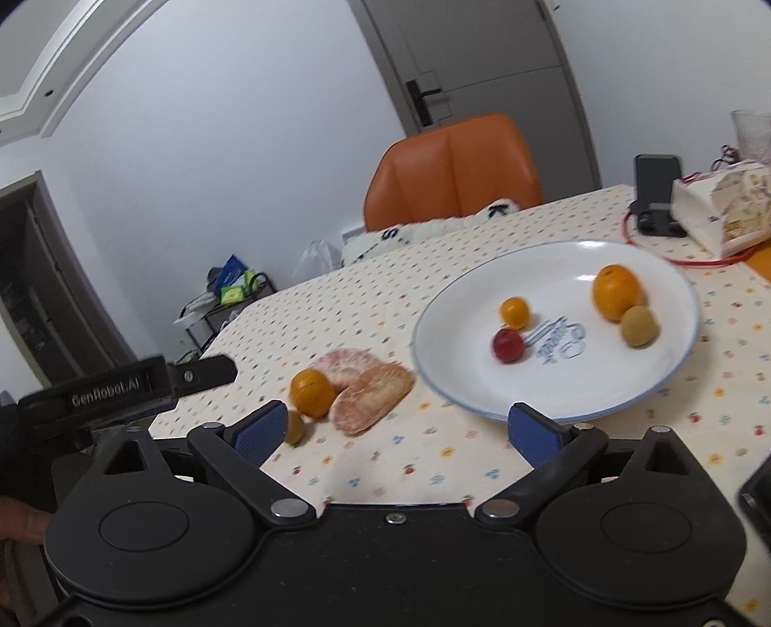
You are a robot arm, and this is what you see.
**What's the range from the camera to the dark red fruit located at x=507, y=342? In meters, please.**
Approximately 0.239 m.

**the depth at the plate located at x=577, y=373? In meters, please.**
It's roughly 0.211 m from the lens.

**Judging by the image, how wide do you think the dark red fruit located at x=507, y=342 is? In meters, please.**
It measures about 0.022 m.

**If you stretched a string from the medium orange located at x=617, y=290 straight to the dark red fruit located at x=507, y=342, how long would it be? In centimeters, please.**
Somewhere around 8.8 cm.

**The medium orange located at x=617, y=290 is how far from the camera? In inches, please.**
Estimated at 8.5 in.

